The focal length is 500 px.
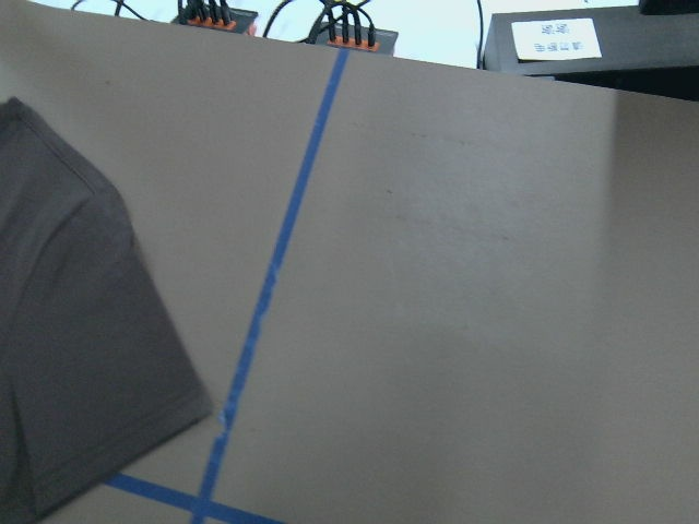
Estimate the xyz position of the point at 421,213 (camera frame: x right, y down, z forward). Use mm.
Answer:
(57, -39, 414)

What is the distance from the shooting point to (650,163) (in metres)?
0.414

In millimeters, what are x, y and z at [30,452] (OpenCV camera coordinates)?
(-237, 142, 371)

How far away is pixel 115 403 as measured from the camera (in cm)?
37.9

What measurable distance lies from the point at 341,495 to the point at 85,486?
0.602ft

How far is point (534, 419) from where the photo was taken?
0.352 metres

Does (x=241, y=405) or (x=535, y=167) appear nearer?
(x=241, y=405)

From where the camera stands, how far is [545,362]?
1.199 ft

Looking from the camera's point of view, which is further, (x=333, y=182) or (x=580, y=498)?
(x=333, y=182)

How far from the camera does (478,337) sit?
375 millimetres

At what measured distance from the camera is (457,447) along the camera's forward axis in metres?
0.350

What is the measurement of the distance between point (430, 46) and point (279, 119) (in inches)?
10.00

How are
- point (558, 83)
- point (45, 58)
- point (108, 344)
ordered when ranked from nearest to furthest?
point (108, 344)
point (558, 83)
point (45, 58)

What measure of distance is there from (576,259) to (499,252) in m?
0.058

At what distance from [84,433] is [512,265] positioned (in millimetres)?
346

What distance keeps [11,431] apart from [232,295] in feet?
0.626

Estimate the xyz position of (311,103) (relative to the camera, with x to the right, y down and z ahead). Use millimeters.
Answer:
(-36, -143, 460)

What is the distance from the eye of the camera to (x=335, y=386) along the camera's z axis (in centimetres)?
37.1

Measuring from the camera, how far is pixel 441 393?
1.192 feet

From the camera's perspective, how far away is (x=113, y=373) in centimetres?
38.7

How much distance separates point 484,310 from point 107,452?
29.6cm

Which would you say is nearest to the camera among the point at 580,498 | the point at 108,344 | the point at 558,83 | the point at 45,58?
the point at 580,498

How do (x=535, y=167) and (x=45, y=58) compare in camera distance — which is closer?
(x=535, y=167)
